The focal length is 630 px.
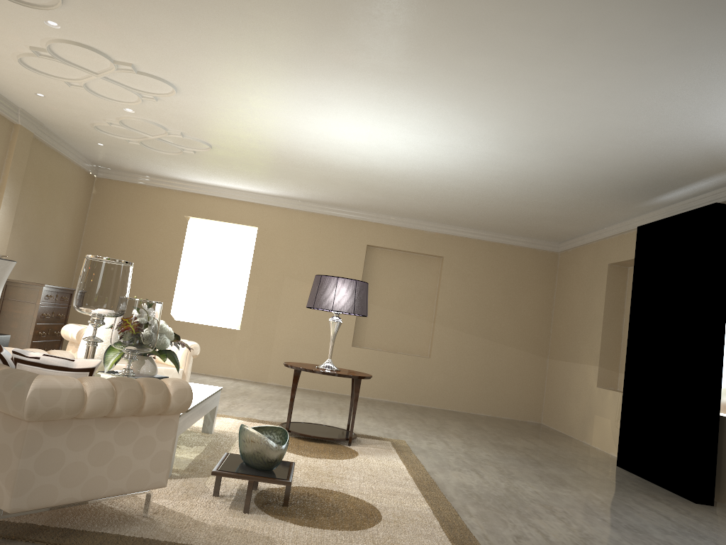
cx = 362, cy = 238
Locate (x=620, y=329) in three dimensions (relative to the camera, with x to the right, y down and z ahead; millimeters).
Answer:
(2792, 983, 6802)

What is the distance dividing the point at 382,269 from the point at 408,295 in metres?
0.49

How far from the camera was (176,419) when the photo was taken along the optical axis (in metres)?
2.32

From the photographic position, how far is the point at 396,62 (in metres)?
3.61

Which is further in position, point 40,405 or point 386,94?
point 386,94

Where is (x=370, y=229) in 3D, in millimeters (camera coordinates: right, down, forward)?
(98, -122, 8272)

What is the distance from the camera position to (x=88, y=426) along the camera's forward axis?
79.1 inches

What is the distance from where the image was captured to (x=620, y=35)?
116 inches

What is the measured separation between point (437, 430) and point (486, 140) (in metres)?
2.88

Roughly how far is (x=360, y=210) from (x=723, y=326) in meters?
4.67

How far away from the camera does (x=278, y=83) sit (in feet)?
13.9

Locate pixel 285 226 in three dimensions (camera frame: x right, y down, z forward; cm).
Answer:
(-101, -16, 820)

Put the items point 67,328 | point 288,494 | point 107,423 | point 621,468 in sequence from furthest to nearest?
1. point 621,468
2. point 67,328
3. point 288,494
4. point 107,423

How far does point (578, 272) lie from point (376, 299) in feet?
8.42

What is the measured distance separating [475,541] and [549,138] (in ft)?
9.24

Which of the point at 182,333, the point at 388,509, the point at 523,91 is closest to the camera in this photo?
the point at 388,509

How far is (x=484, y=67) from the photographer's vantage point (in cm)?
351

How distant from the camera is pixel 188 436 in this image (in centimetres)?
394

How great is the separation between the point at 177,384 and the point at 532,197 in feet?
15.4

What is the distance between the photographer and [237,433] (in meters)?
4.27

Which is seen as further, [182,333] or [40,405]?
[182,333]

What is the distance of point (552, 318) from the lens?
828cm

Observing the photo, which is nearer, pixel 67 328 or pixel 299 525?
pixel 299 525
